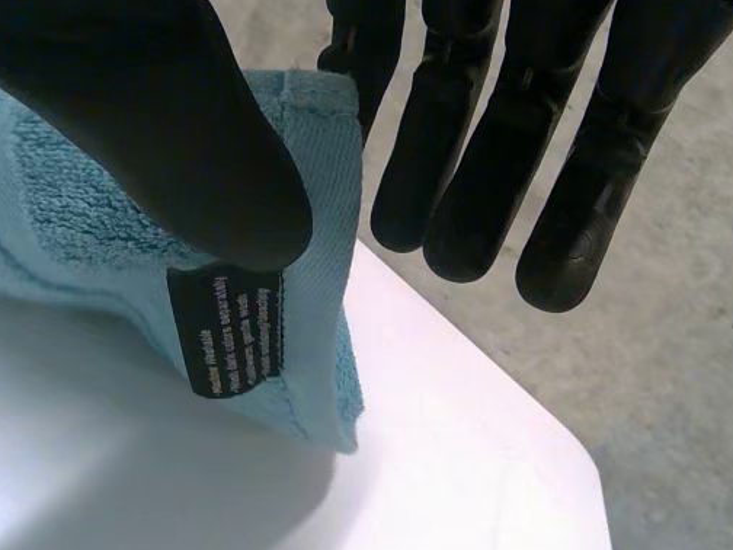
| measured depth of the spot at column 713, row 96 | 56 cm. |
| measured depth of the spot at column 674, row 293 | 60 cm. |
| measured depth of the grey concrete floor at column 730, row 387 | 60 cm. |
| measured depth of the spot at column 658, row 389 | 63 cm. |
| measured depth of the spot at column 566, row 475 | 55 cm. |
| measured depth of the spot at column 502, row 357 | 67 cm. |
